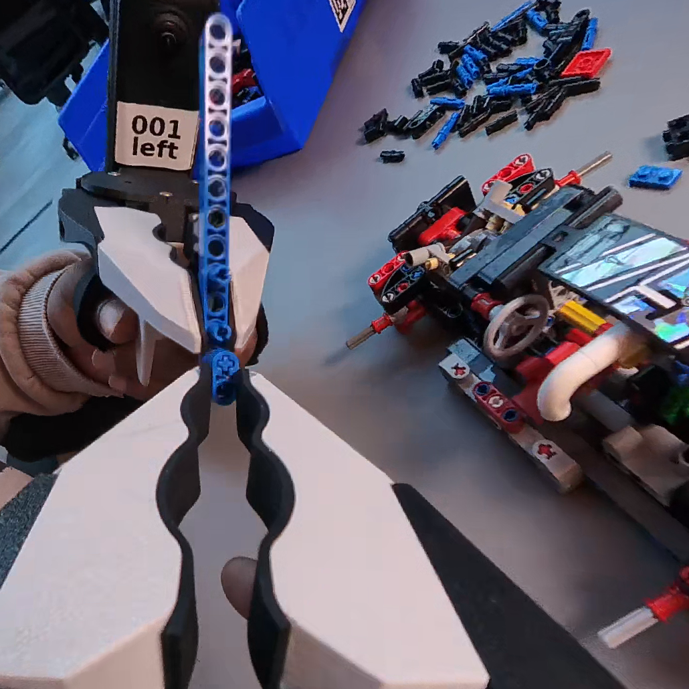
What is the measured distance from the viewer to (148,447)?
95 mm

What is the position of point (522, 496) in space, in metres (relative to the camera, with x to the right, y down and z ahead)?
(0.063, 0.058, 0.212)

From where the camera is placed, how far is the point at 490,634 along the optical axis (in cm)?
7.0

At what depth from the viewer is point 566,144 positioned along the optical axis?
314 millimetres

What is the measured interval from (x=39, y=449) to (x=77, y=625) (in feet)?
1.13

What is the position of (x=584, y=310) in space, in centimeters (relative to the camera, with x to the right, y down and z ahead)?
(8.1, -0.9, 21.8)

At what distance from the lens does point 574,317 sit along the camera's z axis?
21.8cm

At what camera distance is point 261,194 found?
43.0 cm

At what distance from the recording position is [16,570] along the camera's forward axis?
0.07 meters

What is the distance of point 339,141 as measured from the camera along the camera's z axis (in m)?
0.42

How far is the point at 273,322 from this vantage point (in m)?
0.33

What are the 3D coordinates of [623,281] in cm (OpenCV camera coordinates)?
(7.1, -1.4, 16.8)

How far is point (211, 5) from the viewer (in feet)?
0.78
